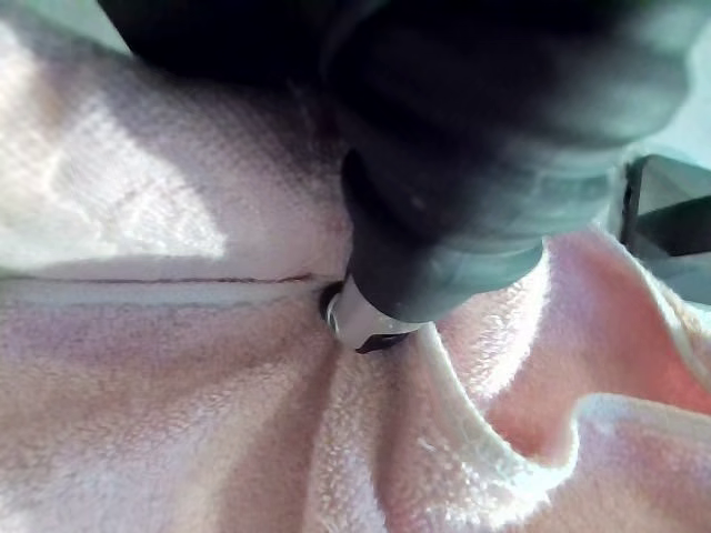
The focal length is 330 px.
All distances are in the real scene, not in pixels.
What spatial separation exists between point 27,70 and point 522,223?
132 mm

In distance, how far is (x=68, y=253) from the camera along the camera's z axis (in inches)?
3.80

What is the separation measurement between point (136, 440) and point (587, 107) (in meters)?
0.118

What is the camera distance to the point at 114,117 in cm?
9.5

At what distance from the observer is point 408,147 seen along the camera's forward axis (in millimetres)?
60

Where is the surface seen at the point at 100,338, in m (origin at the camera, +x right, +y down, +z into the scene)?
(-0.075, 0.018, 0.095)

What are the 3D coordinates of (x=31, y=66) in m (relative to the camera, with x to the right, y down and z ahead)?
(-0.091, -0.057, 0.088)

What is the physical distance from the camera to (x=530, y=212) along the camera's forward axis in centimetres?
6.1

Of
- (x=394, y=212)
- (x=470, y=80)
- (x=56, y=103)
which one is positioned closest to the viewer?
(x=470, y=80)

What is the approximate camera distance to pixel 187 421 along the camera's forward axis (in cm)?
8.9

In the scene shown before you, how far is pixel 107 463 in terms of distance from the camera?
0.085m

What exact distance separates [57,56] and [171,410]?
102 mm

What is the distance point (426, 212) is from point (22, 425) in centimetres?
11.6

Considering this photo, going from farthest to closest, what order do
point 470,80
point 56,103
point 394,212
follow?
1. point 56,103
2. point 394,212
3. point 470,80

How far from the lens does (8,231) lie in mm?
97

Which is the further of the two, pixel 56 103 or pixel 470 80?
pixel 56 103

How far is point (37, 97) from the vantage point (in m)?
0.090

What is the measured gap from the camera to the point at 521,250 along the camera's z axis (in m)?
0.076

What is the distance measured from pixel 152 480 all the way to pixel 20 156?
95 millimetres

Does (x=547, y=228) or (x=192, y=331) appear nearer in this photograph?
(x=547, y=228)

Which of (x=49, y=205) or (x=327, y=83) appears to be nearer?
(x=327, y=83)

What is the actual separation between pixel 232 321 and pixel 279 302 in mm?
14

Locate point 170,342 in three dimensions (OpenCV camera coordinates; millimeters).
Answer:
(-55, 19, 94)
